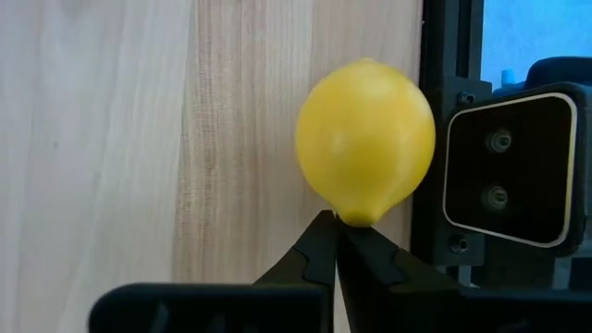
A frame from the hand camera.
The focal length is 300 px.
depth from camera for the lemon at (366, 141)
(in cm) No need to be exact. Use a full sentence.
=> From the lens, the lemon at (366, 141) is about 9 cm away.
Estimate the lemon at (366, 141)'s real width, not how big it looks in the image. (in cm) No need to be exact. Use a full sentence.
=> From the image, the width of the lemon at (366, 141) is estimated at 5 cm.
